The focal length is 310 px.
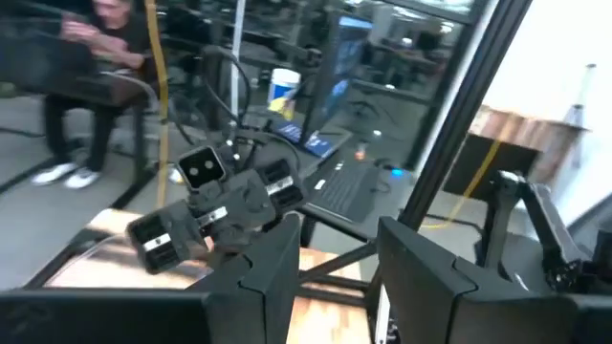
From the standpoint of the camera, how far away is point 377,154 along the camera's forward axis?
11.868ft

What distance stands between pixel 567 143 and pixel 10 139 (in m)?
5.14

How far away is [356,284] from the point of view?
826mm

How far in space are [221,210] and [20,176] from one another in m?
2.61

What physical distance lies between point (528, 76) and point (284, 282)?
11.904 ft

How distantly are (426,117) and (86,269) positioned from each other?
3447 mm

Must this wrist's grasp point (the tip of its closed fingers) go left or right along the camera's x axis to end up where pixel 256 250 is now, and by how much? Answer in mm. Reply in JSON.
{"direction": "left", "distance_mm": 23}

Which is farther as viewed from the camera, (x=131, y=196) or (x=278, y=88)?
(x=131, y=196)

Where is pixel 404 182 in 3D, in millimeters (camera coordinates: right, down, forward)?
(417, 34, 1356)

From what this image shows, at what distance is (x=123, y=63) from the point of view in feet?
6.95

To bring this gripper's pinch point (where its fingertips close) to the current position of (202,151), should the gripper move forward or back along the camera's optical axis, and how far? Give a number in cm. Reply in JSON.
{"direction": "forward", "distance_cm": 23.1}

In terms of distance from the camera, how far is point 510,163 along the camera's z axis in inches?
131.71

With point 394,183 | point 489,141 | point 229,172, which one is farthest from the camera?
point 489,141

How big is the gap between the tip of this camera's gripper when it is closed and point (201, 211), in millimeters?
245

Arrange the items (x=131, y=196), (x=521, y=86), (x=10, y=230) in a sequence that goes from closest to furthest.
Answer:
(x=10, y=230) < (x=131, y=196) < (x=521, y=86)

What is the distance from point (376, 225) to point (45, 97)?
2.40 meters

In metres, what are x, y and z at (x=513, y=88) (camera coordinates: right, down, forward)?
(1.969, -0.838, 2.955)

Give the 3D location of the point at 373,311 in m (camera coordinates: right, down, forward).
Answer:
(0.160, 0.339, 0.763)

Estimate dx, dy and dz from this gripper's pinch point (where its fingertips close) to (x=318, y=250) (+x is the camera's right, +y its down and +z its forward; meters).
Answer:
(0.021, 0.212, 0.836)

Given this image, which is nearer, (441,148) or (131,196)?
(441,148)

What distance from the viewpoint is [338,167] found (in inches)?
50.41

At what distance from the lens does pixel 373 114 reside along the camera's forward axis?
138.95 inches

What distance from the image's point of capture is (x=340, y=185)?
3.785 ft

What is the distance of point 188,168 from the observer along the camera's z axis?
34.0cm

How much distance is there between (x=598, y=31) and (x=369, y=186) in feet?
9.77

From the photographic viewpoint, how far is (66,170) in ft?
7.46

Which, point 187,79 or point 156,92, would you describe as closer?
point 156,92
